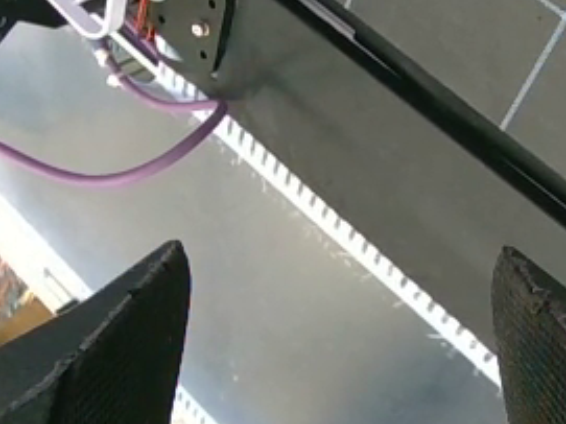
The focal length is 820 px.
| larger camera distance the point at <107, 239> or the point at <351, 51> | The point at <107, 239> |
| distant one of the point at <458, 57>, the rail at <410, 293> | The rail at <410, 293> |
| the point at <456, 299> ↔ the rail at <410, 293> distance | 3.5 centimetres |
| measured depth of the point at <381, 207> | 47.6 centimetres |
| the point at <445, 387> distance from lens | 51.5 centimetres |
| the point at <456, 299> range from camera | 46.9 centimetres |
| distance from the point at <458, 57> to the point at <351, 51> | 6.9 centimetres |
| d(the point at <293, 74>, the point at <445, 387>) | 21.7 centimetres |
